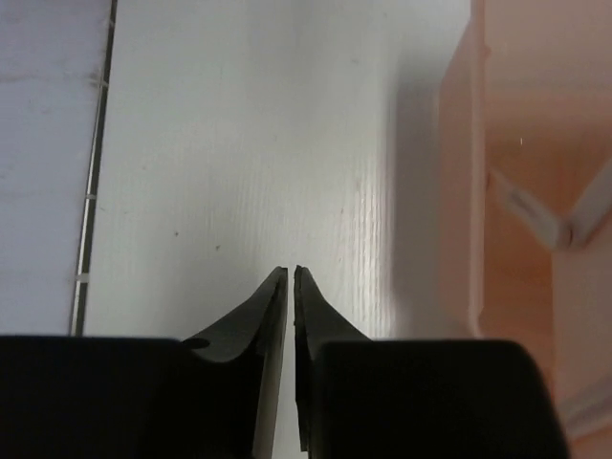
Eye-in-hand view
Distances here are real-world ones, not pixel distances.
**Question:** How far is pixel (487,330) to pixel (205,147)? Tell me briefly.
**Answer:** Around 262 mm.

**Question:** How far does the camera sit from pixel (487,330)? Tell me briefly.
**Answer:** Pixel (487,330) sits about 283 mm away.

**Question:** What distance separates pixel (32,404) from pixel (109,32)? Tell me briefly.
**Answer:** I'd say 363 mm.

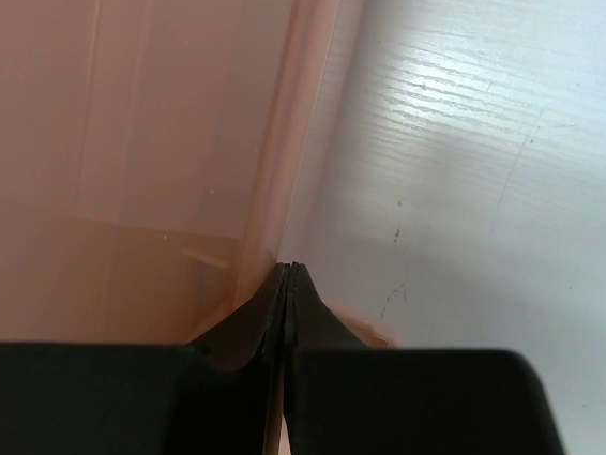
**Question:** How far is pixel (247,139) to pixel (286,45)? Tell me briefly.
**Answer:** Around 55 mm.

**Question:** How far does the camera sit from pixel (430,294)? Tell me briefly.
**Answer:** Pixel (430,294) sits about 237 mm away.

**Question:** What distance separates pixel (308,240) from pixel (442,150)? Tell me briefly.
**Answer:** I'd say 90 mm.

